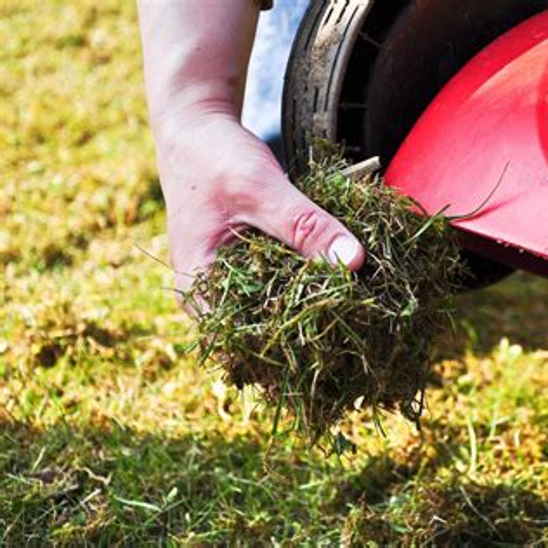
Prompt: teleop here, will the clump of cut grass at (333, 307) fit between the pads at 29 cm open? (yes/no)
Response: Yes

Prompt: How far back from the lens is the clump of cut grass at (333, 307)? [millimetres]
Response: Approximately 1209 mm

